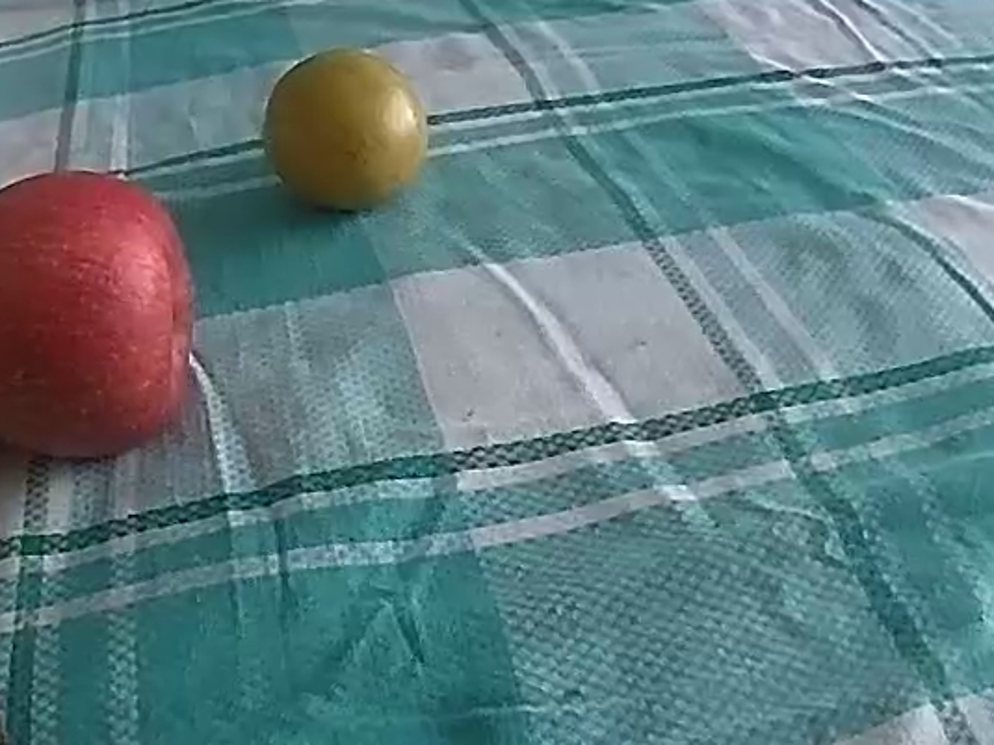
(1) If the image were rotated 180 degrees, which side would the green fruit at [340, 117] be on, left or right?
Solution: right
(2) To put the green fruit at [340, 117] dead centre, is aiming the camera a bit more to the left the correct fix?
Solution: yes
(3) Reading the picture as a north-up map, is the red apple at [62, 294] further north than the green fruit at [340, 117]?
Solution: no
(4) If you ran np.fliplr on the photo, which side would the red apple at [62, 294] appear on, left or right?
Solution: right
